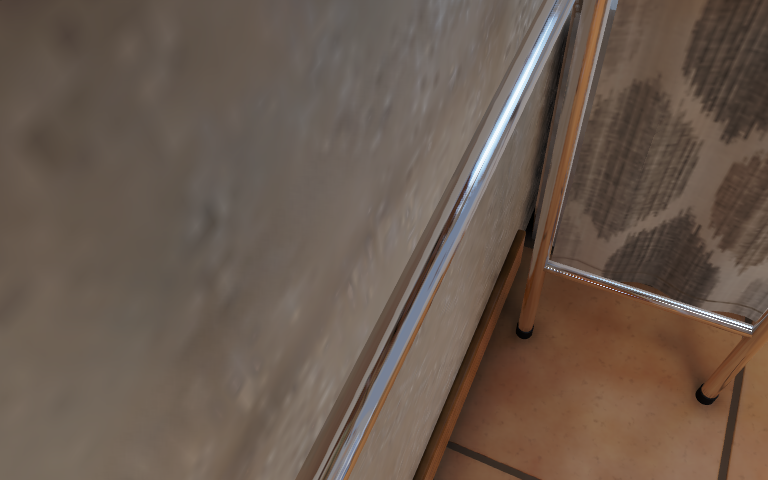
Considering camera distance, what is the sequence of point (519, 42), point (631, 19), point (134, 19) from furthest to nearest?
1. point (631, 19)
2. point (519, 42)
3. point (134, 19)

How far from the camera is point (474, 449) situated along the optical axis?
2.551 feet

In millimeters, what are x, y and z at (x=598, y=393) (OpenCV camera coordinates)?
(269, 192, 806)

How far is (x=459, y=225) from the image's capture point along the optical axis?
0.23 metres

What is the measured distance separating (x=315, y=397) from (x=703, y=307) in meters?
0.69

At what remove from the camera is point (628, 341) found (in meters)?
0.84

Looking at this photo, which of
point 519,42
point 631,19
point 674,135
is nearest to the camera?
point 519,42

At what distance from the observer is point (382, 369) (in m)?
0.20

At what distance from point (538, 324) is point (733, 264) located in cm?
24.6

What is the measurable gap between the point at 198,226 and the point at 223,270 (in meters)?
0.02

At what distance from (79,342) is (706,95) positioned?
603mm

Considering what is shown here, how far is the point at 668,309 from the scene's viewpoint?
0.68m

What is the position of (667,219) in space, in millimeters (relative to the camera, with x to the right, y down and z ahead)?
(333, -24, 757)

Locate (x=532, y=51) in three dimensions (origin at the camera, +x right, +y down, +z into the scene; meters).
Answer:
(0.063, -0.081, 0.275)

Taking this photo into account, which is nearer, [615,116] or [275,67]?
[275,67]

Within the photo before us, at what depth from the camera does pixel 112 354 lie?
0.527ft

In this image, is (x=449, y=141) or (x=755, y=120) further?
(x=755, y=120)

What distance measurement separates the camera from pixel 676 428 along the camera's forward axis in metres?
0.77

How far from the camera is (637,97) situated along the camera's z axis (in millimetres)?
631

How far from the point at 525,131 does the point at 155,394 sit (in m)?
0.55

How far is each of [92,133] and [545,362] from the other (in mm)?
774

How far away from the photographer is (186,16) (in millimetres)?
147

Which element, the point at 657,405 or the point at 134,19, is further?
the point at 657,405
